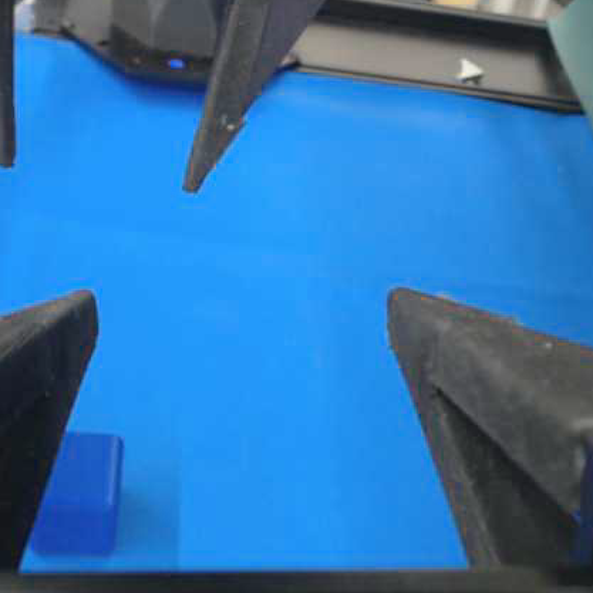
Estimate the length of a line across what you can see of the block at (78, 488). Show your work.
Physical size ≈ 5.5 cm
Edge pixels: (72, 555), (83, 433)
Apparent size = √((83 − 72)² + (555 − 433)²) = 122 px
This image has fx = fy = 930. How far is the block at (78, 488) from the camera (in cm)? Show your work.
Depth = focal length × physical size / apparent size = 930 × 5.5 / 122 = 41.9 cm
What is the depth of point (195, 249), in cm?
60.1
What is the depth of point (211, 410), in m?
0.50
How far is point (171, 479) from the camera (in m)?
0.46
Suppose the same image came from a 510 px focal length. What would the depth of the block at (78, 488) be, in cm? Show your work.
Depth = focal length × physical size / apparent size = 510 × 5.5 / 122 = 23.0 cm
